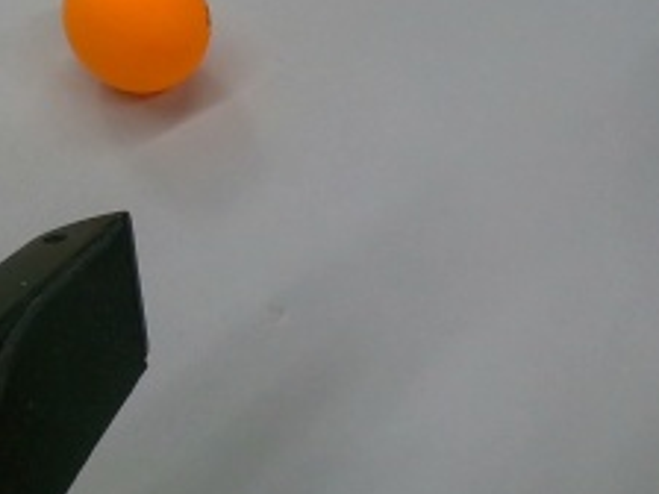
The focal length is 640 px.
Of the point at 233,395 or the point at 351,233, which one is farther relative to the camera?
the point at 351,233

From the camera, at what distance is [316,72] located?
0.217 meters

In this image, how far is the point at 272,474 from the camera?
0.504ft

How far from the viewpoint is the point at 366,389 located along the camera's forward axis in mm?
167

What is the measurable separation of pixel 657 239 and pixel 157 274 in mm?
159

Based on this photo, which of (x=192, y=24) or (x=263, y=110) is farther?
(x=263, y=110)

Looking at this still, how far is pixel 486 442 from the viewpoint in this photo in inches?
6.47

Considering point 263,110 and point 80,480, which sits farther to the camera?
point 263,110

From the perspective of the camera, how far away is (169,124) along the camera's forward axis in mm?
198

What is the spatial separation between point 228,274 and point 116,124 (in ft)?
0.196

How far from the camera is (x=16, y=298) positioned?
0.071 meters

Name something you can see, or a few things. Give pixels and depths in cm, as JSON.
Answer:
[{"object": "ball", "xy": [133, 16], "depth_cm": 17.5}]

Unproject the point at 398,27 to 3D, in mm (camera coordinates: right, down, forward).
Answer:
(26, -82, 234)

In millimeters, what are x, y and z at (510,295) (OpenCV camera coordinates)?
(54, 14, 186)

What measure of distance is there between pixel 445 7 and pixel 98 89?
13.2 cm

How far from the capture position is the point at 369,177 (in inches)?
7.83

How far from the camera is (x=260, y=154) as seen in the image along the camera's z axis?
0.647ft

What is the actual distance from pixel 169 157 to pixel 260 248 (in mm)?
40
